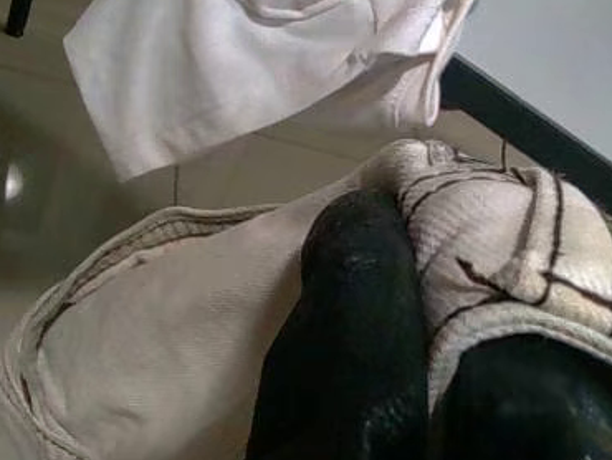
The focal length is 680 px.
Input: Find the depth of the beige garment at (520, 237). A rough figure will do.
Output: 7 cm
Input: I'd like to know which is nearer the camera: the spot at (234, 58) or the spot at (414, 232).
Output: the spot at (414, 232)
Input: What distance separates the beige garment at (520, 237) from the spot at (217, 320)? A rough figure will do.
Output: 6 cm
Input: Find the distance between the spot at (520, 257) and the camera. A rough figure will do.
Output: 6 cm
Input: Any idea how far the spot at (234, 58) is from the spot at (136, 457)? A rough figure will do.
Output: 13 cm
Input: Of the two, the spot at (225, 419) and the spot at (282, 348), which one is farther back?
Output: the spot at (225, 419)
